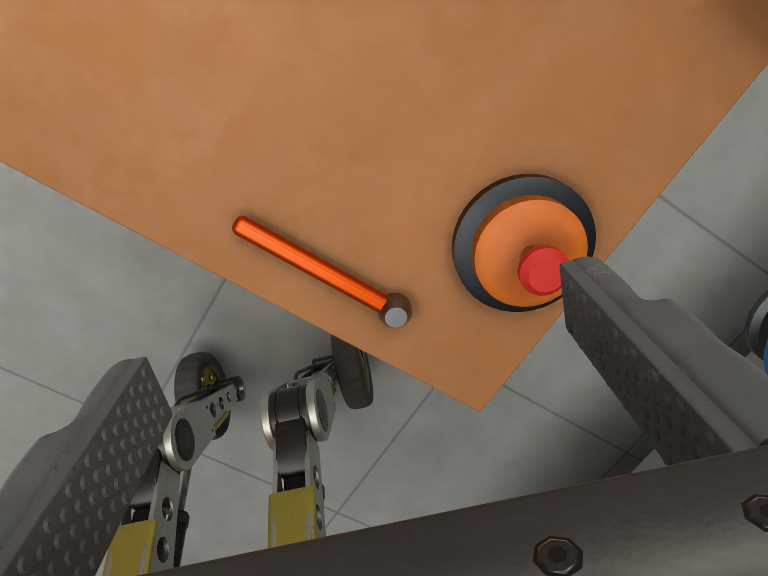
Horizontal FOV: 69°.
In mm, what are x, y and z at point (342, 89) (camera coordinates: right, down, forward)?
(-29, -140, 397)

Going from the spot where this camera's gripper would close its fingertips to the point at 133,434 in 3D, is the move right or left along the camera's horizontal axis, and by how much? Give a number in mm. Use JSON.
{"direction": "left", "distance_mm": 53}

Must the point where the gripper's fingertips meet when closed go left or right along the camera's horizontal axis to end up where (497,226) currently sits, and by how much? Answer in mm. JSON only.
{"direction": "right", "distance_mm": 90}

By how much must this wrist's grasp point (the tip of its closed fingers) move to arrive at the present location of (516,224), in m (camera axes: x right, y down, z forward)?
(0.104, -0.061, 0.258)

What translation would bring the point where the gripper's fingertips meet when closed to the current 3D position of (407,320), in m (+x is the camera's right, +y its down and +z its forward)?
(0.026, 0.012, 0.301)

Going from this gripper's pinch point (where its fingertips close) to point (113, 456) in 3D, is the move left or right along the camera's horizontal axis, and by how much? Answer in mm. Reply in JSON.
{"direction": "left", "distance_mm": 53}

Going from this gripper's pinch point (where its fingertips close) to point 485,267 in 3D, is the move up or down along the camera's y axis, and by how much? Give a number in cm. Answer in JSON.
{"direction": "up", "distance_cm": 3.0}

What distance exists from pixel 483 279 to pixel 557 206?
76 millimetres

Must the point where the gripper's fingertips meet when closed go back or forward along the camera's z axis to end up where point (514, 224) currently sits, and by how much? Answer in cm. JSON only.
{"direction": "forward", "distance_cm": 25.8}

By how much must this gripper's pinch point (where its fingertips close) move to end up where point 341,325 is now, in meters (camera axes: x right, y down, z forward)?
(-0.029, 0.017, 0.321)

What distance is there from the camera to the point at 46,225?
1256mm

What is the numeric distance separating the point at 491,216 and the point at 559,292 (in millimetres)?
82

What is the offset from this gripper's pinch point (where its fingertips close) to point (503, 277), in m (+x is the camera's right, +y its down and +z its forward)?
(0.098, -0.022, 0.275)

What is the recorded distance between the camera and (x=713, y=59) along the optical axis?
40.1cm

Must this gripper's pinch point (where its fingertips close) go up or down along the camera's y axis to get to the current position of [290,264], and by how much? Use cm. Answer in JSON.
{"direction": "up", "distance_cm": 3.3}

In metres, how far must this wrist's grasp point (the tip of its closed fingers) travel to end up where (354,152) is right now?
0.288

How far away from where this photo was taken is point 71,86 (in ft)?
1.273

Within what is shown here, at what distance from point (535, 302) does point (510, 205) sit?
0.081m

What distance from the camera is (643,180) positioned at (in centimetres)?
43.5

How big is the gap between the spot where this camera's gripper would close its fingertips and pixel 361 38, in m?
0.297
